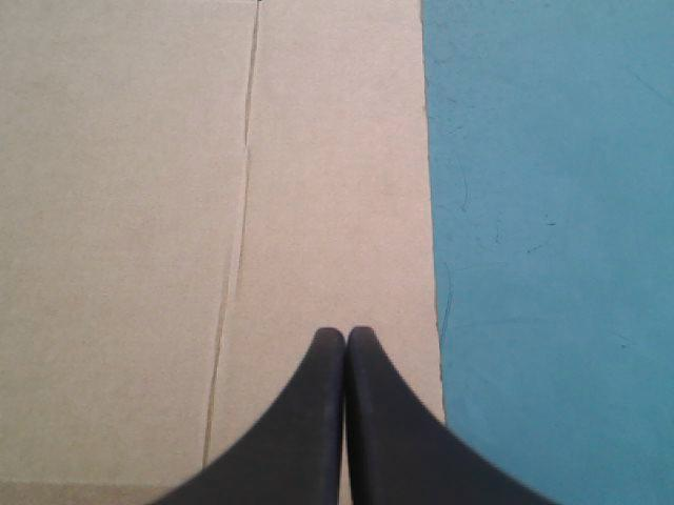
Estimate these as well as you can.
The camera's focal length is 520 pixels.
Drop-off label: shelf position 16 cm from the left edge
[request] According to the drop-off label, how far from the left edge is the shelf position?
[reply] The label puts the shelf position 16 cm from the left edge.
[request] Can you see whether the surface at (181,51) or the surface at (462,336) is farther from the camera?
[reply] the surface at (181,51)
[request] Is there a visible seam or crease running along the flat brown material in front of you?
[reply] Yes, a seam or crease runs lengthwise along it.
[request] What's the camera's distance to the spot at (126,210)?
[reply] 26.1 centimeters
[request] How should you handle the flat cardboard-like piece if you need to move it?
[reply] Grip it gently by an edge and keep it supported so that it doesn't bend or fold along its crease.
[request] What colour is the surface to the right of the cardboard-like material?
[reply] Blue, slightly teal
